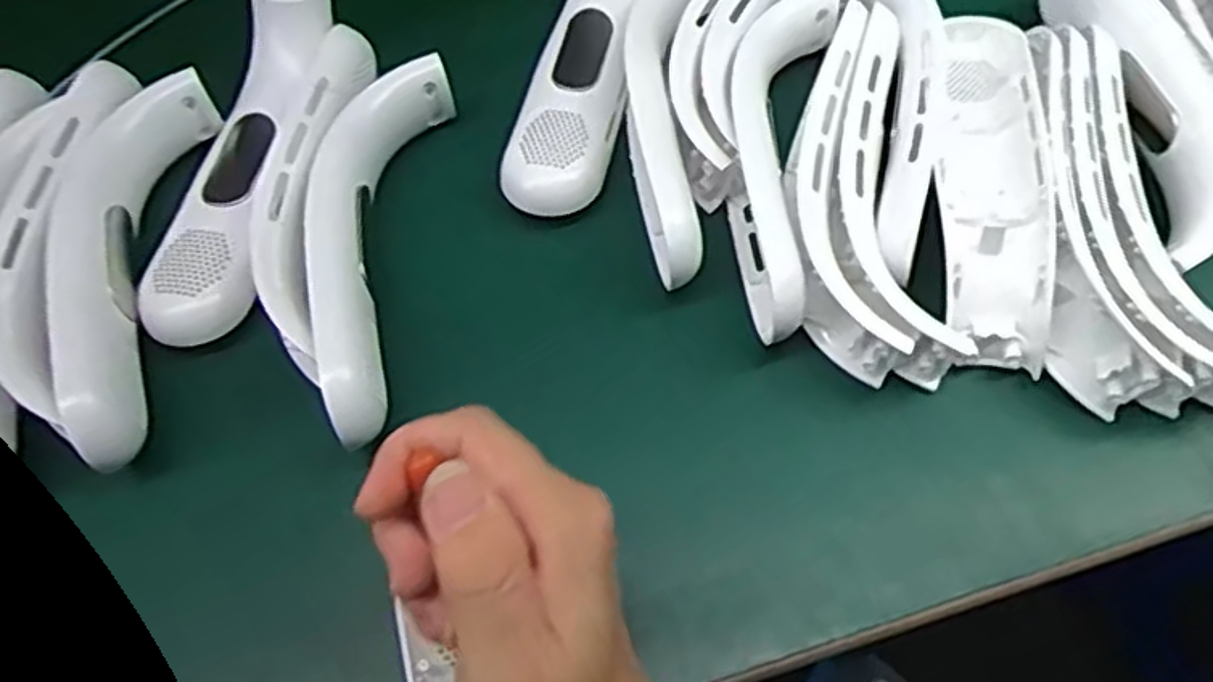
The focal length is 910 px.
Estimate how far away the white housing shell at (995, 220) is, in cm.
43.0
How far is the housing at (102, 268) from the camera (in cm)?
41.4
